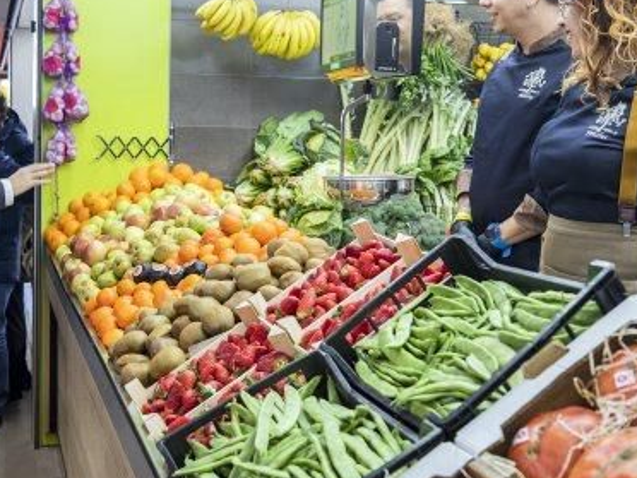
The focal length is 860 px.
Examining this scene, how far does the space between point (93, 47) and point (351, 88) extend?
5.50ft

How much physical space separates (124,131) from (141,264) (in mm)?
1830

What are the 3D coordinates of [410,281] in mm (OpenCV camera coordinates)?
(201, 94, 1970)

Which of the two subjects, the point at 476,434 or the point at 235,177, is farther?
the point at 235,177

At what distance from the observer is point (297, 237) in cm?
358

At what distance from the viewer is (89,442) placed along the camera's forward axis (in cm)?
290

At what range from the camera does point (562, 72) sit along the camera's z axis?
296 centimetres

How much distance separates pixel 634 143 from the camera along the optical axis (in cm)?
218

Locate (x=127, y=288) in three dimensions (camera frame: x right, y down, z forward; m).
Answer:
(-0.77, 0.20, 3.40)

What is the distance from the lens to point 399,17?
3.47 metres

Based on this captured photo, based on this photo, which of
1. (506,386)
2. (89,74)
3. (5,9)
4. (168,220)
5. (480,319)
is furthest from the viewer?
(5,9)

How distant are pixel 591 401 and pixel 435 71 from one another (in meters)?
4.16

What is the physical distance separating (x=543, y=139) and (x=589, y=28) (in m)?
0.32

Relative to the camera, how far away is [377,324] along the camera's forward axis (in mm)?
1969

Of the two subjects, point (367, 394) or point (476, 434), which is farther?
point (367, 394)

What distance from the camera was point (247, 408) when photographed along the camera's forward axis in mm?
1720

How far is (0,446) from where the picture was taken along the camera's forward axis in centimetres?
472

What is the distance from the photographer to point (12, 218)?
479 centimetres

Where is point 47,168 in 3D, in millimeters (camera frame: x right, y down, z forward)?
(-1092, -281, 3359)

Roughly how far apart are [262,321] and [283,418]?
0.79m

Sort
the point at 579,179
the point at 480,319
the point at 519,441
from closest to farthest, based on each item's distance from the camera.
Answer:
the point at 519,441 → the point at 480,319 → the point at 579,179

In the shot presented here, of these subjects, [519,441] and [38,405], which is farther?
[38,405]

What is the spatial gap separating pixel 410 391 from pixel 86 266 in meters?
2.77
